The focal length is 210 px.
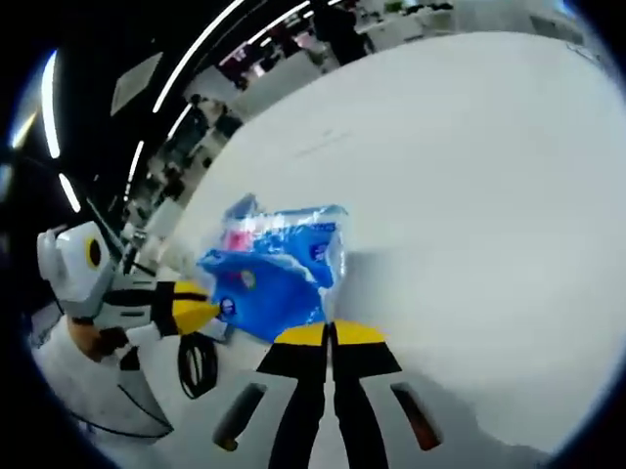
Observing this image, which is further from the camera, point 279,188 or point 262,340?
point 279,188

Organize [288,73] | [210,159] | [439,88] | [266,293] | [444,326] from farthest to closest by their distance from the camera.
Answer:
[210,159] > [288,73] > [439,88] > [266,293] > [444,326]

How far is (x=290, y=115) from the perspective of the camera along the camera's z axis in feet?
1.806

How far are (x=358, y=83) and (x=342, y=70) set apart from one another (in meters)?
0.281

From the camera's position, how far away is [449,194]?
160mm

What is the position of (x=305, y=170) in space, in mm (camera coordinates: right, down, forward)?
(-29, -90, 310)

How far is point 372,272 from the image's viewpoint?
16.6 cm

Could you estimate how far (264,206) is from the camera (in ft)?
1.050

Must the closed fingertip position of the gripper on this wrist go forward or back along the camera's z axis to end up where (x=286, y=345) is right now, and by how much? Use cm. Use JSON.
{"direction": "back", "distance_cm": 5.1}

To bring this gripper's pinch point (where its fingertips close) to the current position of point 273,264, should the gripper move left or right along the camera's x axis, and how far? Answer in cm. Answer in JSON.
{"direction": "left", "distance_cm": 4.9}

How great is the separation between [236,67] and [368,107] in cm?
366.3

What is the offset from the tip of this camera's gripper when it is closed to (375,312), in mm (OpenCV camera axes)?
(27, 8, 19)

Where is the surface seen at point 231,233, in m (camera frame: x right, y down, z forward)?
(-0.095, 0.004, 0.196)

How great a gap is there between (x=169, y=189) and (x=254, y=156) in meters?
4.539

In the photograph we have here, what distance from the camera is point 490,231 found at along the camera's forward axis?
124mm

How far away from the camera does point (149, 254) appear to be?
31.1 centimetres

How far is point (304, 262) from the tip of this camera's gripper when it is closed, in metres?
0.042

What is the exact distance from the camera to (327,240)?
0.136 metres

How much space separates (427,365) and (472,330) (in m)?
0.038

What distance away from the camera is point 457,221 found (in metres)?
0.145

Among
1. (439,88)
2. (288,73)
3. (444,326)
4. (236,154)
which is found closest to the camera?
(444,326)

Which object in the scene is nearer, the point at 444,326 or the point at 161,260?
the point at 444,326

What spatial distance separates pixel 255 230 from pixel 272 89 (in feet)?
3.365

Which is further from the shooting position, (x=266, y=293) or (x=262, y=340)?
(x=262, y=340)

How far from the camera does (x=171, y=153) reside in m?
3.378

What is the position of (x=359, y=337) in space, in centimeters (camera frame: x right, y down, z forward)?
(1.6, 5.1, 8.6)

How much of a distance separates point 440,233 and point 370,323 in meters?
0.091
